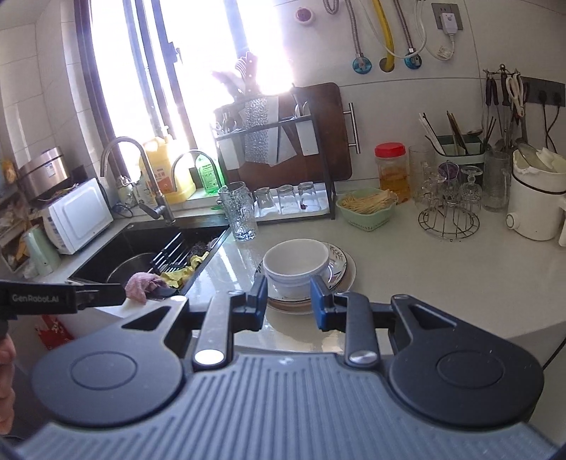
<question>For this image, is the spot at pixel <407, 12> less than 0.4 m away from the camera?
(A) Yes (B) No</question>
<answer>(B) No</answer>
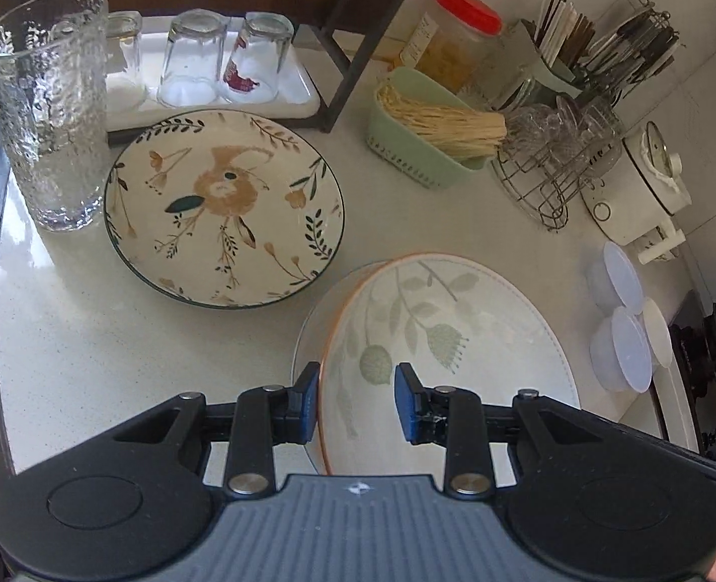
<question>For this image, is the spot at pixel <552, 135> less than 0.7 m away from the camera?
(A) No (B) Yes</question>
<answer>(B) Yes</answer>
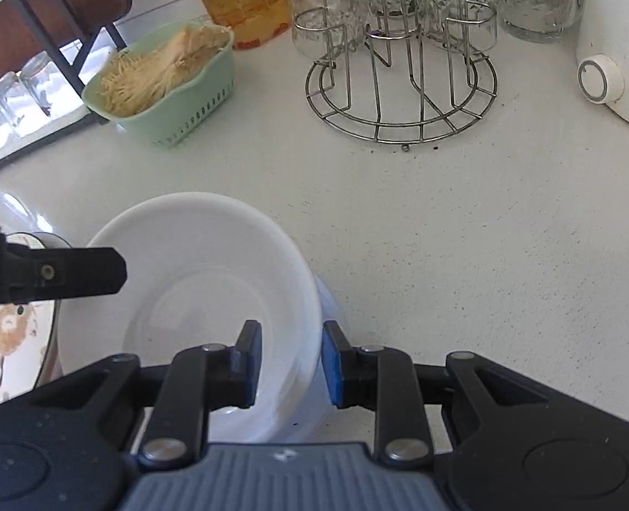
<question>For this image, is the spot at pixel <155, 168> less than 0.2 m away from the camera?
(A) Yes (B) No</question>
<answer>(B) No</answer>
